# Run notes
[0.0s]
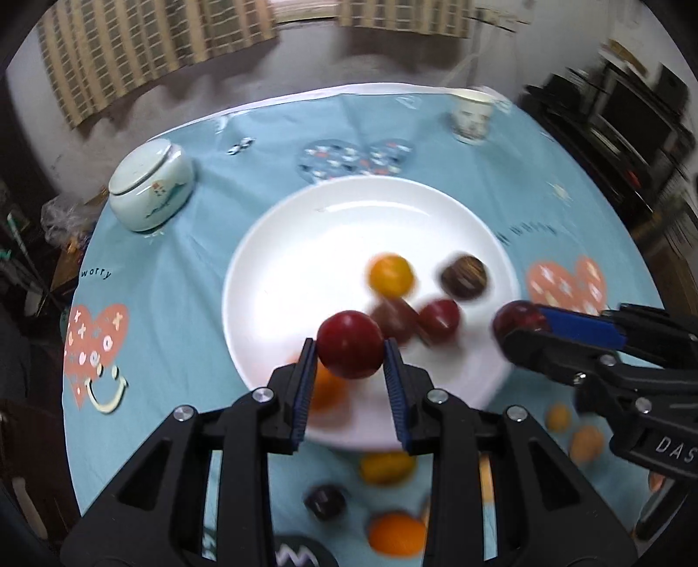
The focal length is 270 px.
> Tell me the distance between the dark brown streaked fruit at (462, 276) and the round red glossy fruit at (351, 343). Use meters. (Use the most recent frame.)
0.143m
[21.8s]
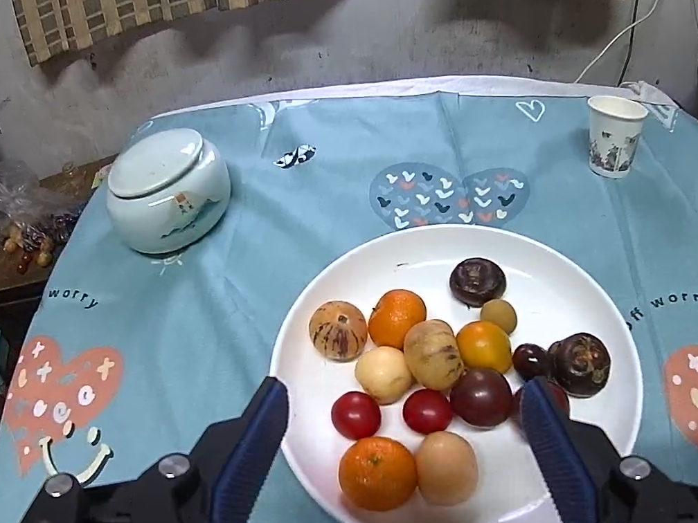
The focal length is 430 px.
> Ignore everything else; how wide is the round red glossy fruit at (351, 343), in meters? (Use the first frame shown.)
0.029m
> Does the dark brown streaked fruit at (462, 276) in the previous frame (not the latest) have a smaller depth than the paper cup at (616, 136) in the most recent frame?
Yes
